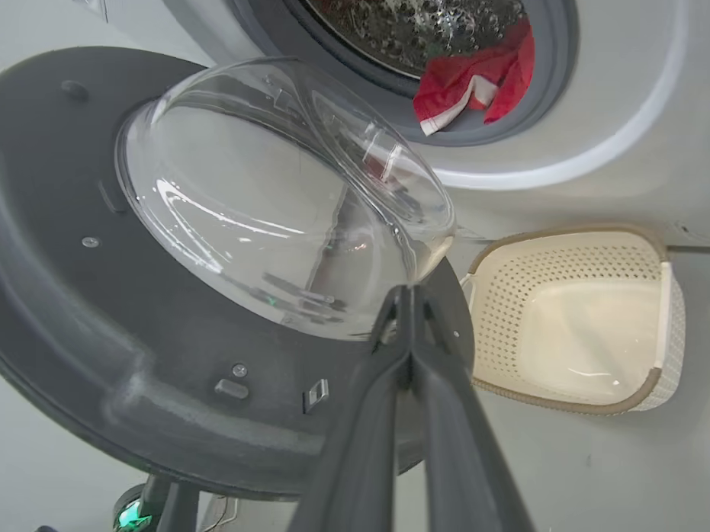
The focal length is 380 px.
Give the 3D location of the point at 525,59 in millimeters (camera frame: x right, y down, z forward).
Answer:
(163, -197, 354)

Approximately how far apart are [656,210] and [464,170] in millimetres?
222

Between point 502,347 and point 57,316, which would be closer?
point 57,316

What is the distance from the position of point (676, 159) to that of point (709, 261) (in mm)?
222

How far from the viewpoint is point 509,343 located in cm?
57.4

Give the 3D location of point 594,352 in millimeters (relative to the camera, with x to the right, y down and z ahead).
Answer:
(334, 120, 485)

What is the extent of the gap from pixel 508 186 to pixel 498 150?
0.053m

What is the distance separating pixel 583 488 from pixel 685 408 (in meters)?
0.157

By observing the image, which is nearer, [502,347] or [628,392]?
[628,392]

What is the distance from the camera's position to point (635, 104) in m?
0.278

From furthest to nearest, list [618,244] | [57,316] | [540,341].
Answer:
[540,341] → [618,244] → [57,316]

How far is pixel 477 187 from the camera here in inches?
19.07

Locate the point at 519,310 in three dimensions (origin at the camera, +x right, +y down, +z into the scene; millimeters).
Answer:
(267, 72, 585)

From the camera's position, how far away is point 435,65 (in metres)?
0.463

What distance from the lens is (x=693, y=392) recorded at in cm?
37.5

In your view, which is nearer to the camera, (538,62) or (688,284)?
(538,62)

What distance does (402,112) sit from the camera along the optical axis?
486 millimetres

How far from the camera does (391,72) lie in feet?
1.658

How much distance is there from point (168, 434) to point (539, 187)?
421 mm

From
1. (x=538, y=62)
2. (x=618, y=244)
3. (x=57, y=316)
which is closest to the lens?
(x=57, y=316)

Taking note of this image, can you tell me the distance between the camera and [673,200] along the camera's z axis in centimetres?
34.8

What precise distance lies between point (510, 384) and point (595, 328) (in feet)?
0.488

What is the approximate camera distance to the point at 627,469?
1.297 feet
